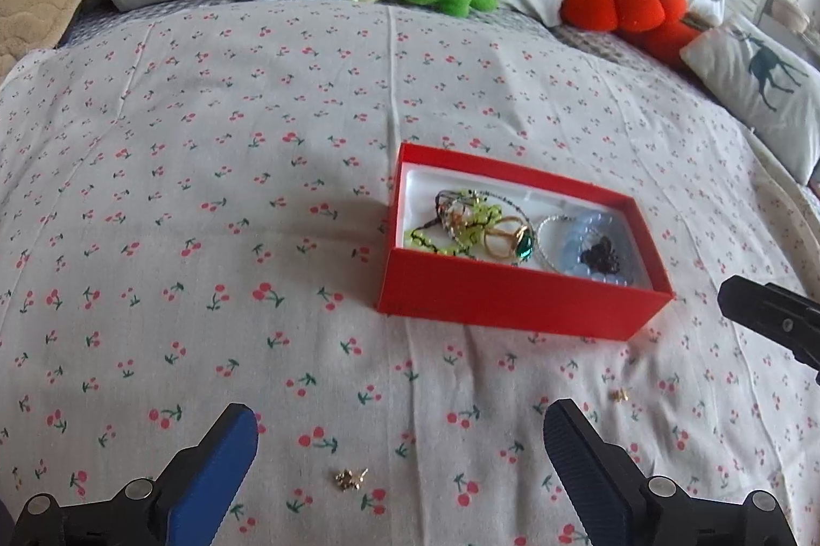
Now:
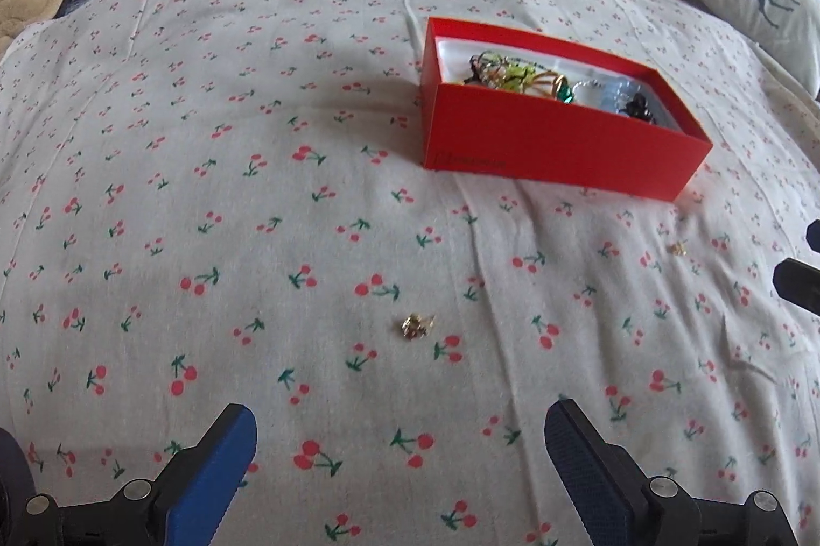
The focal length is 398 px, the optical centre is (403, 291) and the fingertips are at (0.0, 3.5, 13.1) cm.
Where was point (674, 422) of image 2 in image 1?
out of view
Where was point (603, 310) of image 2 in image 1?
[525, 468]
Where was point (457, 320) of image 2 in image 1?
[385, 474]
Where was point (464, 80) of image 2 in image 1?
[425, 225]
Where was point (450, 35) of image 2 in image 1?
[421, 163]
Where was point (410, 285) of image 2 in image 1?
[348, 439]
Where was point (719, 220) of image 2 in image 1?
[672, 359]
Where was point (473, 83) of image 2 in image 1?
[431, 236]
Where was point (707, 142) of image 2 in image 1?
[666, 291]
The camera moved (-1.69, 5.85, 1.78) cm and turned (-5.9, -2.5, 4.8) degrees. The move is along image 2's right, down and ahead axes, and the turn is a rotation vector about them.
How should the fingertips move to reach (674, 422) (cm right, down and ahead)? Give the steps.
Match in image 1: out of view, so can't triangulate
Depth by eye ≈ 14.3 cm
Right of the camera ≈ 12.4 cm
Down from the camera ≈ 6.0 cm
From the fingertips = (right, down, depth) - fingertips = (12.4, 6.0, 14.3) - (0.0, 3.5, 13.1) = (12.4, 2.5, 1.2) cm
Would closing now pinch that exact spot? no
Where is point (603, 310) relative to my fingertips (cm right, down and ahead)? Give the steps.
Match in image 1: (525, 468)
Lens distortion: too large to triangulate
Depth by eye ≈ 17.6 cm
Right of the camera ≈ 9.7 cm
Down from the camera ≈ 0.9 cm
From the fingertips = (right, down, depth) - fingertips = (9.7, 0.9, 17.6) - (0.0, 3.5, 13.1) = (9.7, -2.6, 4.5) cm
Would closing now pinch that exact spot? no
